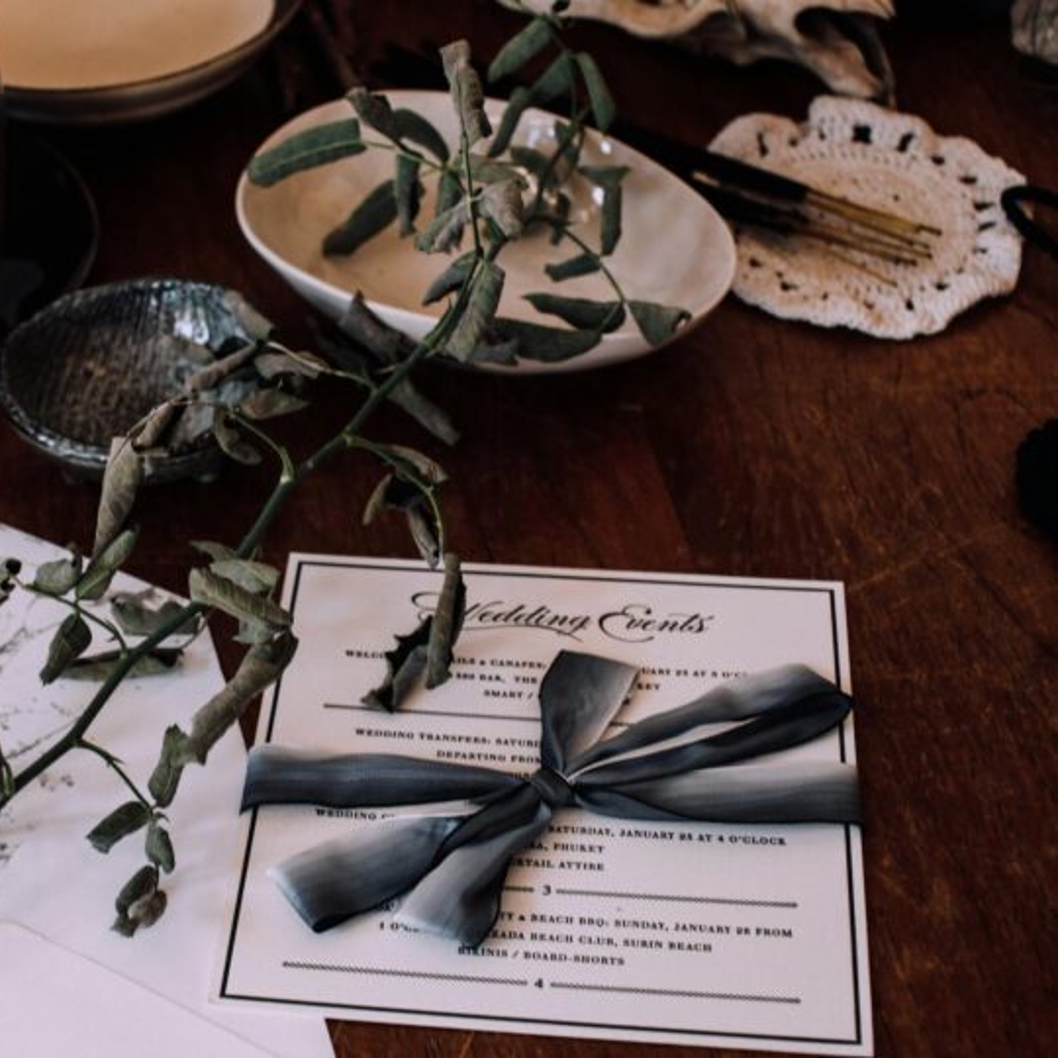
[INFO] the crochet lace doily depth estimate: 757 millimetres.
[INFO] the gray silk ribbon depth estimate: 597 millimetres.
[INFO] the small gray ceramic dish depth estimate: 690 millimetres.
[INFO] the cream colored plate located at <402, 273> depth estimate: 728 millimetres.
[INFO] the surface at <692, 729> depth estimate: 608 millimetres.
[INFO] the surface at <827, 328> depth estimate: 711 millimetres.
